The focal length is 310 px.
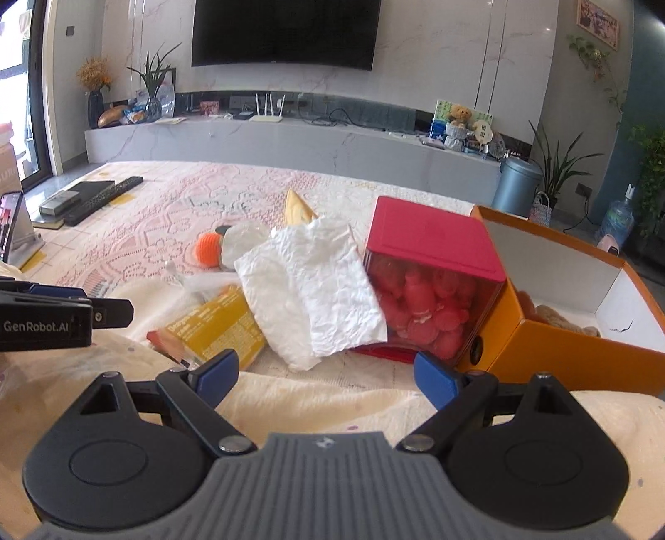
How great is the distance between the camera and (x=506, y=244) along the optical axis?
14.30 inches

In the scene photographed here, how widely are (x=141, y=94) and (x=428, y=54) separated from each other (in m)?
2.04

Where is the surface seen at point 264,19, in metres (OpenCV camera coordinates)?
(-0.392, -1.594, 1.374)

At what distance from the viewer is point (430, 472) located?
0.155 ft

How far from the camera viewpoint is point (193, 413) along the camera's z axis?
0.217 ft

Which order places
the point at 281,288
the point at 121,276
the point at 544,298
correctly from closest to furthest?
the point at 281,288
the point at 121,276
the point at 544,298

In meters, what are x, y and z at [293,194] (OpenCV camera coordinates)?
(-0.047, -0.118, 0.414)

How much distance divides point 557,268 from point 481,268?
0.24m

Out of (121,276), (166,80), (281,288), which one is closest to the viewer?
(281,288)

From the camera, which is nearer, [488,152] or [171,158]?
[488,152]

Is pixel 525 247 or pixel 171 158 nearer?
pixel 525 247

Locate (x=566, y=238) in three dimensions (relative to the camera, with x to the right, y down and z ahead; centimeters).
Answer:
(32.4, -5.9, 33.3)

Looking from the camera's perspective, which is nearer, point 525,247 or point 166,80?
point 525,247

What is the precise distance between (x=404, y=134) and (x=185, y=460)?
2.01m

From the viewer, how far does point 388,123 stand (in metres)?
1.80

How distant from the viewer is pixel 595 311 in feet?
1.24

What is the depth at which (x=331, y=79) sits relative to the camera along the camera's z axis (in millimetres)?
1666

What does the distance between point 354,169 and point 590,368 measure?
5.735ft

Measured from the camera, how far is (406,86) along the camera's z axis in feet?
5.32

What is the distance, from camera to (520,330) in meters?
0.19

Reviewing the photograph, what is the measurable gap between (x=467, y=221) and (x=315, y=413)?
23.8 centimetres

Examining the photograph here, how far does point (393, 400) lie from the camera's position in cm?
21.0

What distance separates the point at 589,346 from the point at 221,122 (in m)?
2.02
